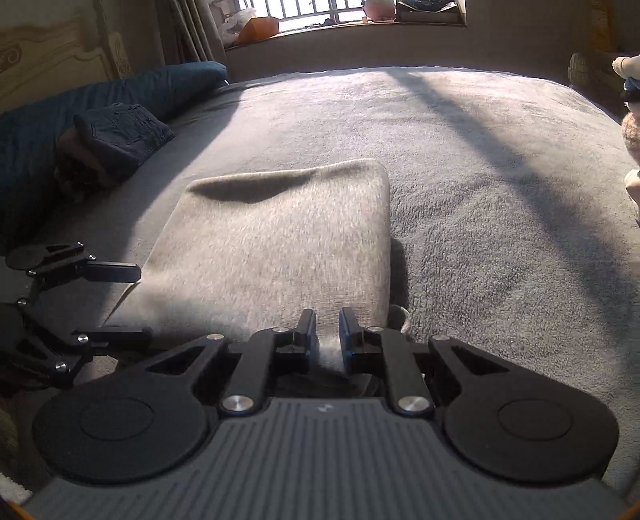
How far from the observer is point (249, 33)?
1482 millimetres

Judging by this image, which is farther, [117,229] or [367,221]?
[117,229]

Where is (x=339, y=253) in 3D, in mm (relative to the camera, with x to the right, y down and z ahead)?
(9, 3, 208)

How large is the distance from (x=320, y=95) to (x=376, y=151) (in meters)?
0.370

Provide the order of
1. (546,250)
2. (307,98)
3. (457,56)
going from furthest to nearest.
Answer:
1. (457,56)
2. (307,98)
3. (546,250)

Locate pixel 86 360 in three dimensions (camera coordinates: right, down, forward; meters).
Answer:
(-0.151, 0.070, 0.134)

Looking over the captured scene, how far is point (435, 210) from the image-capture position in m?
0.294

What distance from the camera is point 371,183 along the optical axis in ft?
0.816

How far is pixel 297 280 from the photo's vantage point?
0.653 ft

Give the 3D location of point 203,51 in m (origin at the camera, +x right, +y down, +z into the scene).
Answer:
(-0.715, -1.157, 1.365)

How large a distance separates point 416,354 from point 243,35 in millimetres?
2076

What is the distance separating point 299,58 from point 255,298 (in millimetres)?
1721

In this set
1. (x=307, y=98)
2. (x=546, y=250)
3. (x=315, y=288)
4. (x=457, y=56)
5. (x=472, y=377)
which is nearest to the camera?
(x=472, y=377)

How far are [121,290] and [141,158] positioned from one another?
0.441 meters

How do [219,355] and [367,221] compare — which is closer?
[219,355]

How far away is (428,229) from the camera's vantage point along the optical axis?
27.9 cm

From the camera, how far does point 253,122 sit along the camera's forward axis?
0.593 m

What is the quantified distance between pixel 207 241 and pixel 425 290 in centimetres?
19.2

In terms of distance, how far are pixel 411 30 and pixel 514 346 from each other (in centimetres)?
163.5

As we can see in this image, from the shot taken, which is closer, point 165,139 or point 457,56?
point 165,139

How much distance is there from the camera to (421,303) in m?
0.224

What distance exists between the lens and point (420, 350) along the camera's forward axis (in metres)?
0.084

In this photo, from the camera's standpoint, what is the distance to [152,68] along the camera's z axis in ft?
4.351
